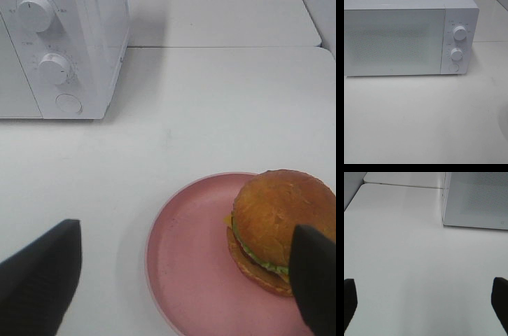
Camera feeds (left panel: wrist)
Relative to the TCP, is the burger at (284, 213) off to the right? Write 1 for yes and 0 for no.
1
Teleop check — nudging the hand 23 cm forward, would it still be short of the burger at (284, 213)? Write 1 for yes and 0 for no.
0
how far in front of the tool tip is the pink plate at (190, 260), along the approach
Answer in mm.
207 mm
